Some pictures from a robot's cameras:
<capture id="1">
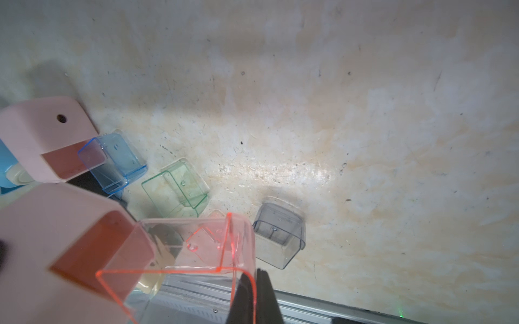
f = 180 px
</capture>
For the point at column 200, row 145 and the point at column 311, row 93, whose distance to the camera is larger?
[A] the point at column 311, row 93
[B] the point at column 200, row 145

B

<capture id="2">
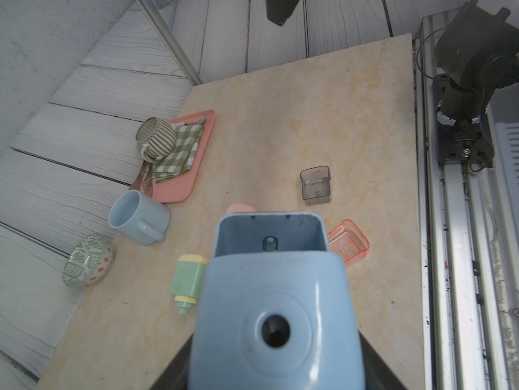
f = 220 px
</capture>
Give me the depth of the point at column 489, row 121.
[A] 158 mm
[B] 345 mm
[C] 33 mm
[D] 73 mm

B

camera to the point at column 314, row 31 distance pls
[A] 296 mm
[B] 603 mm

B

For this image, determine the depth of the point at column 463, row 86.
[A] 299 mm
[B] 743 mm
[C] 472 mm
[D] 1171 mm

A

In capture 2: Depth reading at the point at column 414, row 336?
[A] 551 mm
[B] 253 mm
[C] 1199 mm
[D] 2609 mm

B

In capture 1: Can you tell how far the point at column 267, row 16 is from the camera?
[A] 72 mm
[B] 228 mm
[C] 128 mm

C

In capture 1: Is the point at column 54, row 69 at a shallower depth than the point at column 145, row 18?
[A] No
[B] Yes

A

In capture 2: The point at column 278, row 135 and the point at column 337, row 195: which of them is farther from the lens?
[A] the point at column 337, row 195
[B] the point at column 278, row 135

B

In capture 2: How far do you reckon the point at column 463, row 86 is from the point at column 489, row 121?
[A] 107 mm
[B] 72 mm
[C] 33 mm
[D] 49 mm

A

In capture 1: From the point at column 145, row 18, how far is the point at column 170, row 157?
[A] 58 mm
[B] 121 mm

B

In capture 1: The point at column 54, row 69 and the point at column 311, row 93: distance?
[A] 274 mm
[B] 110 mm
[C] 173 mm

A

